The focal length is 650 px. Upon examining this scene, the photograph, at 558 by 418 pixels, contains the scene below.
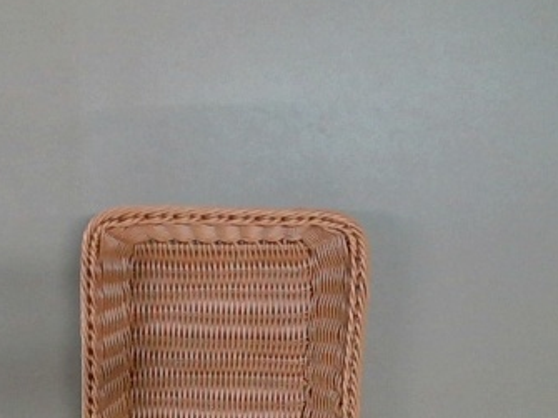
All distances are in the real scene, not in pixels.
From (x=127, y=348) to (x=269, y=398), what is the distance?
14.3 cm

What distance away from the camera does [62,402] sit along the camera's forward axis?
1.926 feet

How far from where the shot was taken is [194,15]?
1.930 feet

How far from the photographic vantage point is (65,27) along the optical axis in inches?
22.66

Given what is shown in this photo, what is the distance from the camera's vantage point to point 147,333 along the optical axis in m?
0.591

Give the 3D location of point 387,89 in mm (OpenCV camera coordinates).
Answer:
(95, -106, 610)

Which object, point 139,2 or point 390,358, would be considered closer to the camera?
point 139,2

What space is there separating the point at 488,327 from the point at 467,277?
5.3 cm

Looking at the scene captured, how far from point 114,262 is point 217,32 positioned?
225mm

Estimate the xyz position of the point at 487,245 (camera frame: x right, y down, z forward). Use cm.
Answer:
(19.2, 3.6, 62.7)

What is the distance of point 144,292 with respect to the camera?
0.590 meters

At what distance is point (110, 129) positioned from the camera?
22.98 inches

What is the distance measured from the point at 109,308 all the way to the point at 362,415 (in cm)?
26.5

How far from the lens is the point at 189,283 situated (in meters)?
0.594

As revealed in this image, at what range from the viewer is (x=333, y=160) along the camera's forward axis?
0.608 m

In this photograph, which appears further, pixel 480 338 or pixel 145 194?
pixel 480 338

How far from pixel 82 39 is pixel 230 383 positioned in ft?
1.134

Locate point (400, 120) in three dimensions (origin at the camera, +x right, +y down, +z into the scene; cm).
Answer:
(10.8, -7.8, 61.3)

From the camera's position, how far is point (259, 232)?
579 millimetres

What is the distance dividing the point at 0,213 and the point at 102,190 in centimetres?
9.8
